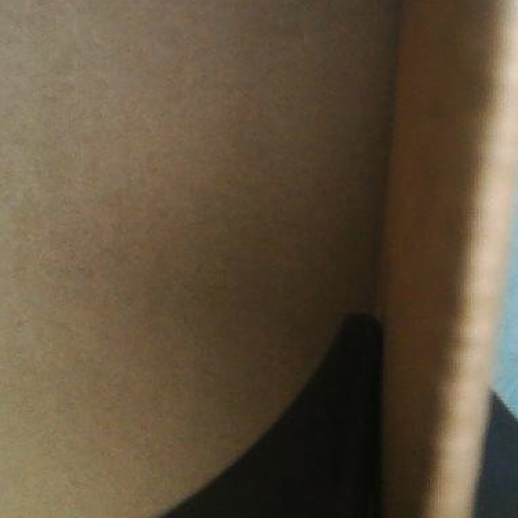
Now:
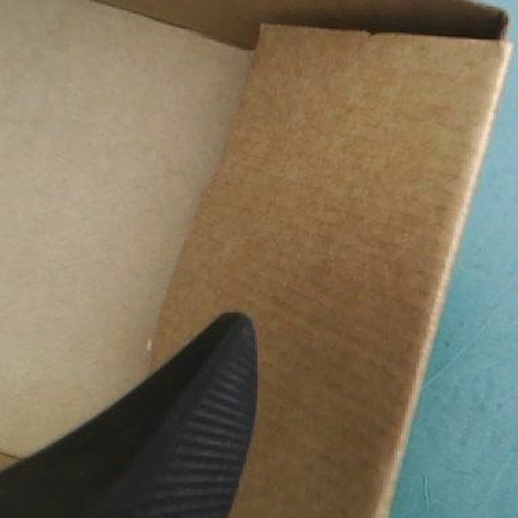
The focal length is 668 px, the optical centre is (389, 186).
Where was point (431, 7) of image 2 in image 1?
out of view
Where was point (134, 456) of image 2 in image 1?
on the gripper
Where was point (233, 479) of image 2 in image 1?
on the gripper
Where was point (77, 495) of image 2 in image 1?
on the gripper
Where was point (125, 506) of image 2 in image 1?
on the gripper
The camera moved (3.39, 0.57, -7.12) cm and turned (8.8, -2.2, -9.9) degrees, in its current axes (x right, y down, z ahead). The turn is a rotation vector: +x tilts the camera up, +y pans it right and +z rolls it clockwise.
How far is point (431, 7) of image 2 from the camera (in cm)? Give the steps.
Same point in image 1: out of view, so can't triangulate
Depth ~ 18.5 cm
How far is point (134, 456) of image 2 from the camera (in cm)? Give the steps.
Same point in image 1: it moves with the camera, so can't triangulate
Depth ~ 7.4 cm
